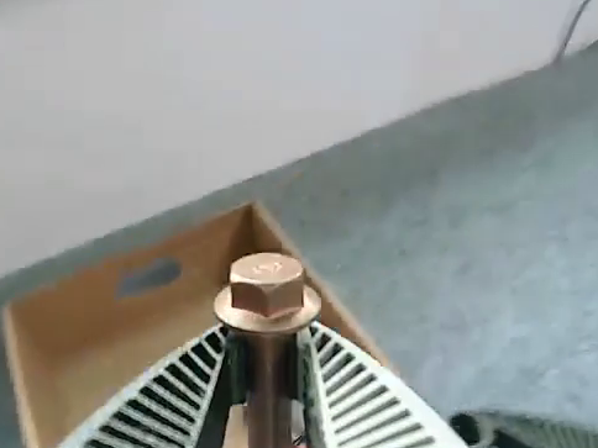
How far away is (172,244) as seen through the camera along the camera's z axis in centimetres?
45.1

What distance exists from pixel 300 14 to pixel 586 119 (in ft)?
1.165

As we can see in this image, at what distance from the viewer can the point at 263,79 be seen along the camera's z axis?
0.574 m

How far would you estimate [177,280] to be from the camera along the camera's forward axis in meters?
0.464

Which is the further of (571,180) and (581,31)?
(581,31)

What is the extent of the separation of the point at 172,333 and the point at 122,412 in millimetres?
363

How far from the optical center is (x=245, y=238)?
0.484 metres

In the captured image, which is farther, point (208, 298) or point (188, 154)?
point (188, 154)

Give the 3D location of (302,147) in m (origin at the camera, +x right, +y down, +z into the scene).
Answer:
(0.003, -0.088, 0.644)

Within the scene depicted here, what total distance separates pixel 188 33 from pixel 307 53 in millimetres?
131

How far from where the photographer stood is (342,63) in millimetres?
616

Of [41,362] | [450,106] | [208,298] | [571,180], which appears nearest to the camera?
[41,362]

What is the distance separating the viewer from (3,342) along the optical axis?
1.456 ft

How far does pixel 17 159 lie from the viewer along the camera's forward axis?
1.597 feet

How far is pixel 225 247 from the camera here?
478 millimetres

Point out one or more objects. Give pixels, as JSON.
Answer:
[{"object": "copper hex-head bolt", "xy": [267, 291]}]

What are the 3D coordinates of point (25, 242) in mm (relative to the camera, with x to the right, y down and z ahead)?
(-261, 18, 527)

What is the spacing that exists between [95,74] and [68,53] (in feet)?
0.088
